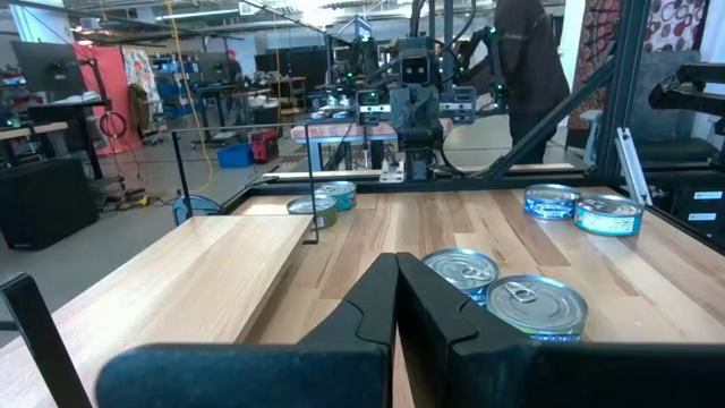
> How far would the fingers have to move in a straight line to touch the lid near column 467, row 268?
about 32.0 cm
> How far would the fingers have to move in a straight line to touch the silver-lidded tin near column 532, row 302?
about 28.0 cm
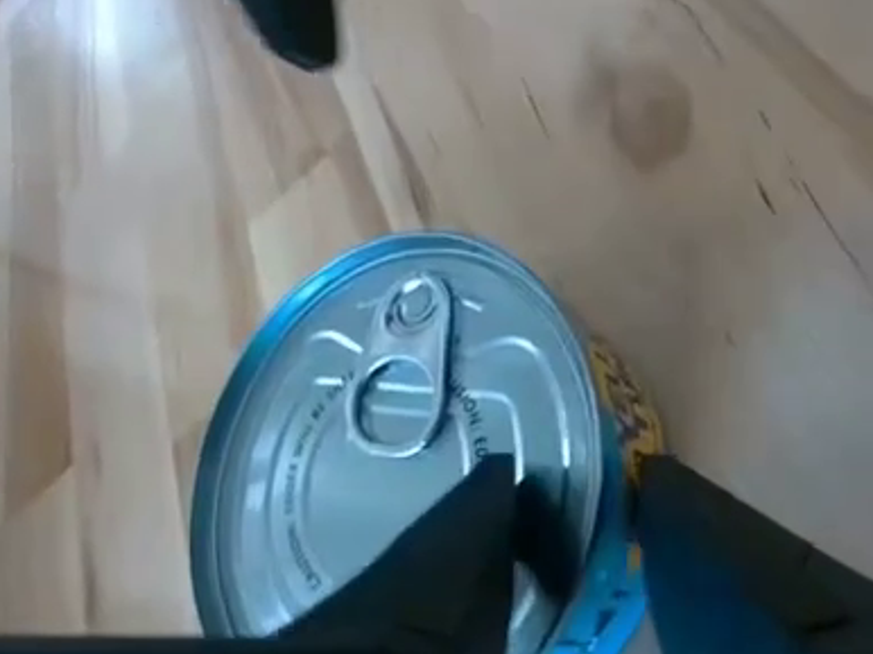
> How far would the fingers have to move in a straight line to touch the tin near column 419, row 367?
about 3.2 cm
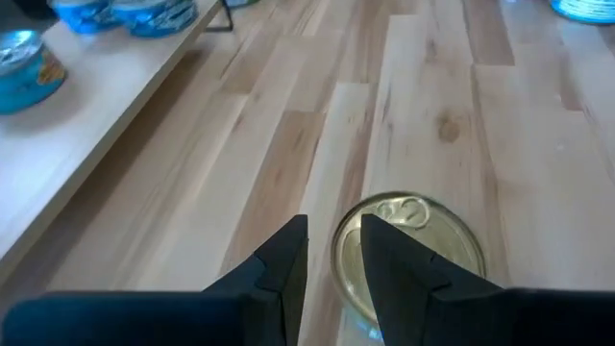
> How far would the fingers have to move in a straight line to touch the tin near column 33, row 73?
about 32.5 cm
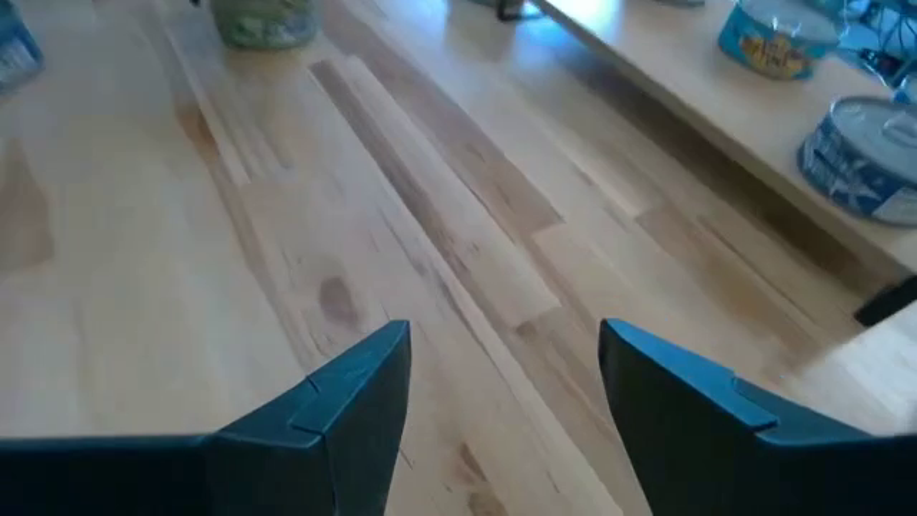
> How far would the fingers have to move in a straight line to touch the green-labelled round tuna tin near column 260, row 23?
about 37.1 cm
